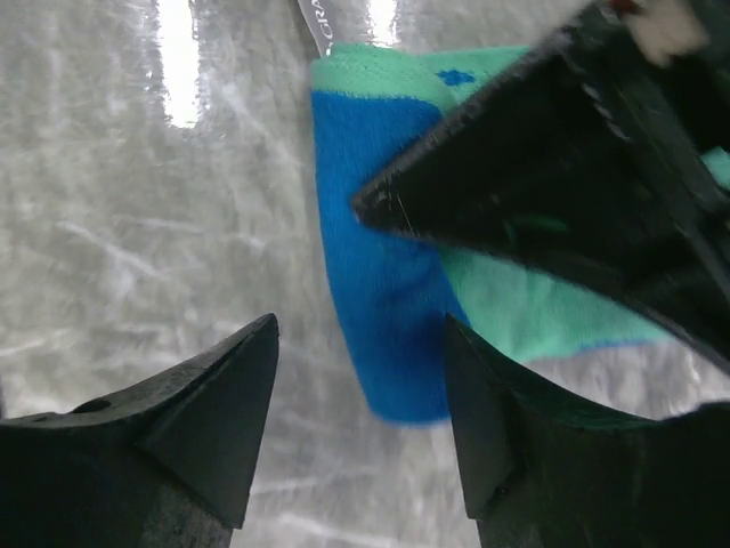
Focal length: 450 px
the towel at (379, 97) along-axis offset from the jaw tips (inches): 1.8
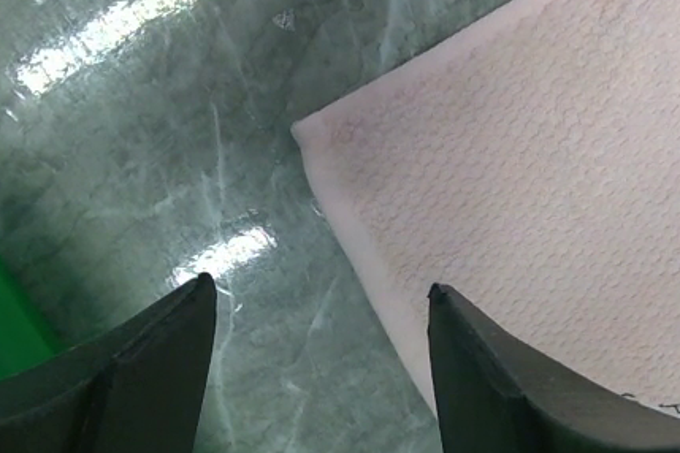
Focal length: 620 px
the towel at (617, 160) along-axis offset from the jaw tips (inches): 2.9
